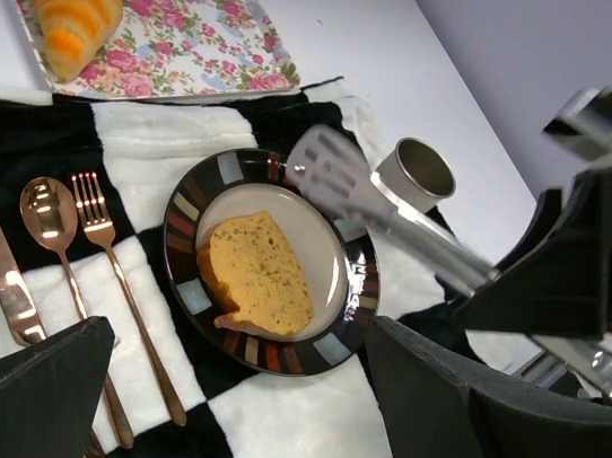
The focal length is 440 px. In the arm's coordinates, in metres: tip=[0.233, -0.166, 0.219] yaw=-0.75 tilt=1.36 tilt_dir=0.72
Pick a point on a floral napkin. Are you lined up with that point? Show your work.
Floral napkin: pixel (206, 45)
Spot straight below the gripper: (127, 412)
Gap right in the picture ~ 0.038 m
Gap up in the picture ~ 0.405 m
Picture right, in the arm's axes = (cos(yaw), sin(yaw)) = (cos(-0.75), sin(-0.75)) = (0.732, -0.682)
Picture up, in the arm's axes = (-sin(yaw), cos(yaw)) = (0.682, 0.732)
Move = gap right * picture right + gap up * picture up = 0.038 * (0.732, -0.682) + 0.405 * (0.682, 0.732) = (0.304, 0.271) m
Target = tip + move = (0.233, -0.166) + (0.304, 0.271) = (0.537, 0.105) m
Length of the move = sqrt(0.304**2 + 0.271**2) = 0.407 m
Lined up (within 0.02 m)? 0.407 >= 0.02, so no
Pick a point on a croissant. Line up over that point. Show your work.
Croissant: pixel (76, 27)
Spot straight below the gripper: (127, 412)
Gap right in the picture ~ -0.090 m
Gap up in the picture ~ 0.317 m
Picture right, in the arm's axes = (cos(yaw), sin(yaw)) = (cos(-0.75), sin(-0.75)) = (0.732, -0.682)
Picture up, in the arm's axes = (-sin(yaw), cos(yaw)) = (0.682, 0.732)
Move = gap right * picture right + gap up * picture up = -0.090 * (0.732, -0.682) + 0.317 * (0.682, 0.732) = (0.150, 0.293) m
Target = tip + move = (0.233, -0.166) + (0.150, 0.293) = (0.383, 0.127) m
Length of the move = sqrt(0.150**2 + 0.293**2) = 0.329 m
Lined up to begin with (within 0.02 m)? 0.329 >= 0.02, so no
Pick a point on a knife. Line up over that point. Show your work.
Knife: pixel (2, 271)
Spot straight below the gripper: (127, 412)
Gap right in the picture ~ -0.098 m
Gap up in the picture ~ 0.088 m
Picture right, in the arm's axes = (cos(yaw), sin(yaw)) = (cos(-0.75), sin(-0.75)) = (0.732, -0.682)
Picture up, in the arm's axes = (-sin(yaw), cos(yaw)) = (0.682, 0.732)
Move = gap right * picture right + gap up * picture up = -0.098 * (0.732, -0.682) + 0.088 * (0.682, 0.732) = (-0.012, 0.131) m
Target = tip + move = (0.233, -0.166) + (-0.012, 0.131) = (0.221, -0.035) m
Length of the move = sqrt((-0.012)**2 + 0.131**2) = 0.132 m
Lined up to begin with (within 0.02 m)? 0.132 >= 0.02, so no
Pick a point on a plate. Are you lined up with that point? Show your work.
Plate: pixel (184, 298)
Spot straight below the gripper: (127, 412)
Gap right in the picture ~ 0.031 m
Gap up in the picture ~ 0.086 m
Picture right, in the arm's axes = (cos(yaw), sin(yaw)) = (cos(-0.75), sin(-0.75)) = (0.732, -0.682)
Picture up, in the arm's axes = (-sin(yaw), cos(yaw)) = (0.682, 0.732)
Move = gap right * picture right + gap up * picture up = 0.031 * (0.732, -0.682) + 0.086 * (0.682, 0.732) = (0.081, 0.042) m
Target = tip + move = (0.233, -0.166) + (0.081, 0.042) = (0.314, -0.124) m
Length of the move = sqrt(0.081**2 + 0.042**2) = 0.091 m
Lined up (within 0.02 m)? 0.091 >= 0.02, so no
